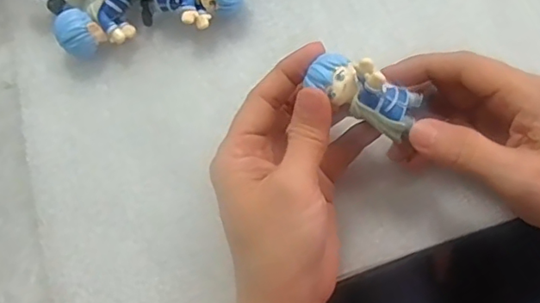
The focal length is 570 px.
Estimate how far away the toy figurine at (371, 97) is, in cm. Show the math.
Edges: (315, 59), (415, 122)
Physical size ≈ 5.7 cm
Apparent size = √((415 - 315)² + (122 - 59)²) = 118 px
Distance = focal length · physical size / apparent size = 570 · 5.7 / 118 = 27.5 cm
